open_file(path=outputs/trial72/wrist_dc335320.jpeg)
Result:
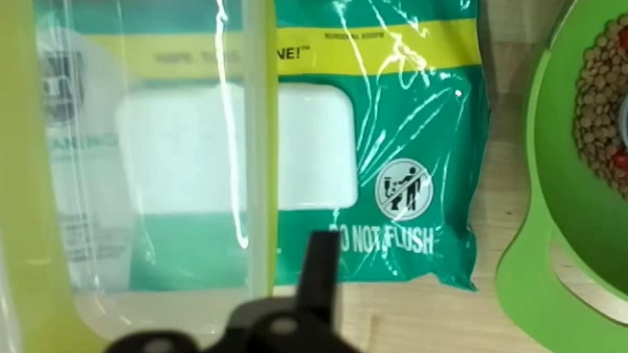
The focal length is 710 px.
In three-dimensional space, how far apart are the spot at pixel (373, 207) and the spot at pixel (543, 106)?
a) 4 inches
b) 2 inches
a
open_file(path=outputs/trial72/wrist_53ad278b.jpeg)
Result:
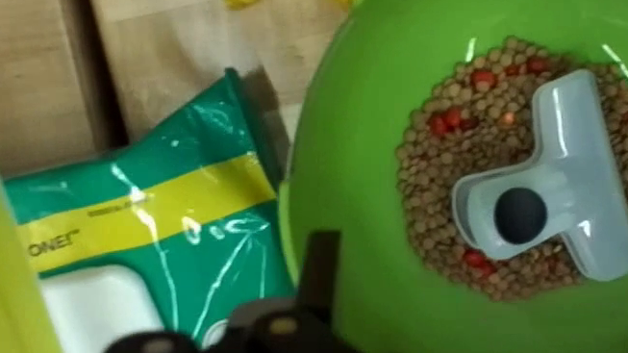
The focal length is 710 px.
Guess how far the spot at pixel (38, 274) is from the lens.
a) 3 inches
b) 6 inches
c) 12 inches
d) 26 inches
c
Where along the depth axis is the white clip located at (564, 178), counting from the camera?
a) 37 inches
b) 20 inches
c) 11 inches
c
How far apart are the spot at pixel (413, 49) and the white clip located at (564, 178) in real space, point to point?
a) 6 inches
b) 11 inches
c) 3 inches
c
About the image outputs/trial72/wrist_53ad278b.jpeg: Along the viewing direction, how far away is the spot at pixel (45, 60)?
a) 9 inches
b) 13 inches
b
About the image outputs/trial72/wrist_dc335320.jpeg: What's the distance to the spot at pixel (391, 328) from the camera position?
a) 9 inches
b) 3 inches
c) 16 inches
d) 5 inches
c
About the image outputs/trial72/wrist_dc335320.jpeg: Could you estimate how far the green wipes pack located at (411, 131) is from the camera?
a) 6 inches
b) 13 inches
b
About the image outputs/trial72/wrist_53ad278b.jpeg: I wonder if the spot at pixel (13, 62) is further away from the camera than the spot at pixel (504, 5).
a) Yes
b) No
a
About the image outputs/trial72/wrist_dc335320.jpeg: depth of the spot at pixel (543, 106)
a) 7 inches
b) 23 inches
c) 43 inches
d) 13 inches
d
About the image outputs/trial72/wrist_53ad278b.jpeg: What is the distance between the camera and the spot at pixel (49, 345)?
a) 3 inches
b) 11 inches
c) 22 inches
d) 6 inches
b
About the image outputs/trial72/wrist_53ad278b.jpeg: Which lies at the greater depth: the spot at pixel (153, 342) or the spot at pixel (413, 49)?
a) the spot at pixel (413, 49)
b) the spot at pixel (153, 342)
a
